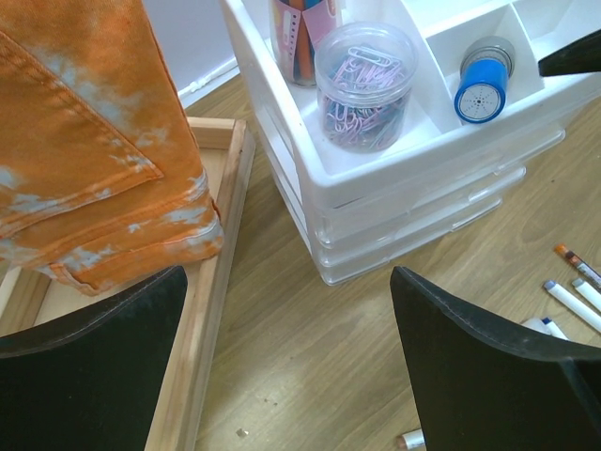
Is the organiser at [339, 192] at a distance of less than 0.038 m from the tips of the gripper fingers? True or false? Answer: false
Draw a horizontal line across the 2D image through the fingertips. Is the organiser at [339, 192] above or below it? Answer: above
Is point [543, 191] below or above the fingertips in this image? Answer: above
